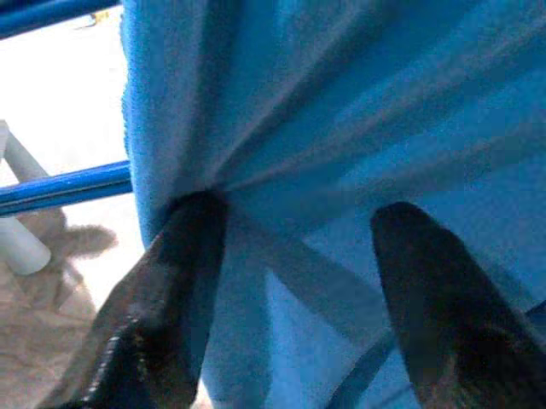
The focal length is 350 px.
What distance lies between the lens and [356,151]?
8.3 centimetres

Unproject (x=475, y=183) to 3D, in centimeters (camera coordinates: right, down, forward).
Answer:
(5.7, -0.5, 9.8)

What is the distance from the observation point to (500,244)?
4.34 inches

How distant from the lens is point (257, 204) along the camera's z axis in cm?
10.0

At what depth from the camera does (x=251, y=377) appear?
12.7 centimetres

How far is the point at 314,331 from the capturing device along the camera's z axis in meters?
0.12

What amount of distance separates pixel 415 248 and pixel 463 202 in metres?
0.04

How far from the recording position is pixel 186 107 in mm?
70

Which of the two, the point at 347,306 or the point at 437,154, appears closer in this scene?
the point at 437,154

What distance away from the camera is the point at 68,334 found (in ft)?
2.56

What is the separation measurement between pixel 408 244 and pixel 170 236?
2.06 inches

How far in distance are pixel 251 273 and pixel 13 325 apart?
92.3 centimetres

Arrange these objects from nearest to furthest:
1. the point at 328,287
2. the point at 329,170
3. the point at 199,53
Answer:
1. the point at 199,53
2. the point at 329,170
3. the point at 328,287

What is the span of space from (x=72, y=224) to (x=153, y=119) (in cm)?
96.7

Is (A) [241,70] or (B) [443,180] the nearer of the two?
(A) [241,70]

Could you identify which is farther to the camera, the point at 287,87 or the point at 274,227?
the point at 274,227

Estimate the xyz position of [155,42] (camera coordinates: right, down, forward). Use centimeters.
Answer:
(-2.0, -2.7, 5.9)

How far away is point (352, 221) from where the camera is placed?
10.0 cm

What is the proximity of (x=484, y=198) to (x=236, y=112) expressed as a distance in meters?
0.07

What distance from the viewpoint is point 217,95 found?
7.3 cm

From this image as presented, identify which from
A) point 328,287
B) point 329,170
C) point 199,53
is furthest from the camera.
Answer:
point 328,287

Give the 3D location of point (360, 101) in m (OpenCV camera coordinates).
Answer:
(0.019, -0.021, 0.074)

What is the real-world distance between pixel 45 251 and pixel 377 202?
37.76 inches
